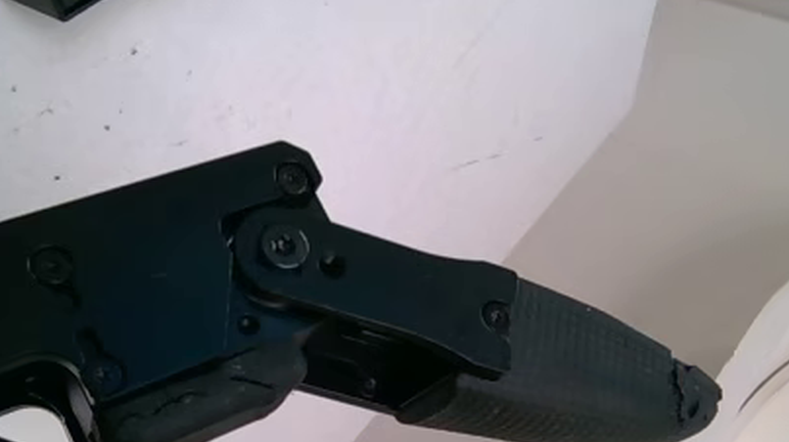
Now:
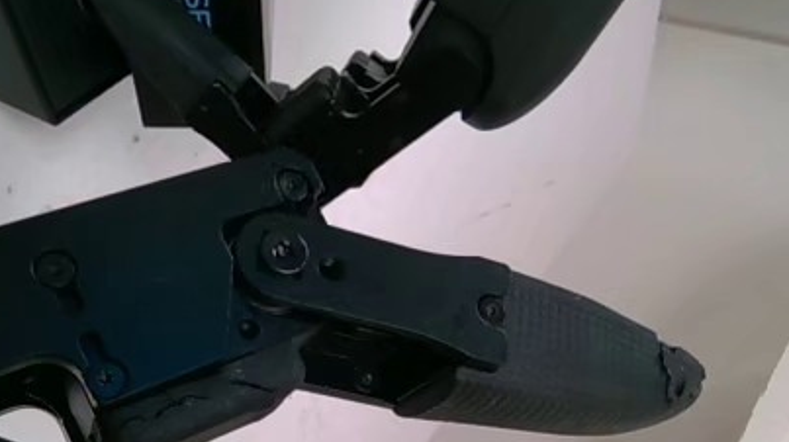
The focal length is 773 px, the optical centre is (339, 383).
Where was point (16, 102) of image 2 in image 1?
[28, 0]
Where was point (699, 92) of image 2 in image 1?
[702, 66]
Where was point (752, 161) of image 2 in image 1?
[746, 138]
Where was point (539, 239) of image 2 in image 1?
[526, 194]
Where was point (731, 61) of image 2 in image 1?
[736, 37]
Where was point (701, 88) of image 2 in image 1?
[704, 62]
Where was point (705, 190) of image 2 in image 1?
[698, 164]
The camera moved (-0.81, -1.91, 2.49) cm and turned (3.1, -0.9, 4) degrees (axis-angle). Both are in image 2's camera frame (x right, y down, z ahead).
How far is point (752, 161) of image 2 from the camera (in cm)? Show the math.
In image 1: (746, 138)
Lens distortion: small
With the camera's turn undone = (746, 138) rotated by (-3.1, 0.9, -4) degrees = (738, 154)
Shift in x = 738 - 752 = -14 px
Pixels from centre = 738 - 339 = 399 px
Depth = (focal length * move right - pixels from centre * move ahead) / shift = (773 * (-0.81) - 399 * 2.49) / (-14) = (-626.13 - 993.51) / (-14) = -1619.64 / (-14) = 115.7 cm
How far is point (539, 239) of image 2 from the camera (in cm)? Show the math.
In image 1: (526, 194)
Lens distortion: small
With the camera's turn undone = (526, 194) rotated by (-3.1, 0.9, -4) degrees = (524, 224)
Shift in x = 524 - 539 = -15 px
Pixels from centre = 524 - 339 = 185 px
Depth = (focal length * move right - pixels from centre * move ahead) / shift = (773 * (-0.81) - 185 * 2.49) / (-15) = (-626.13 - 460.65) / (-15) = -1086.78 / (-15) = 72.5 cm
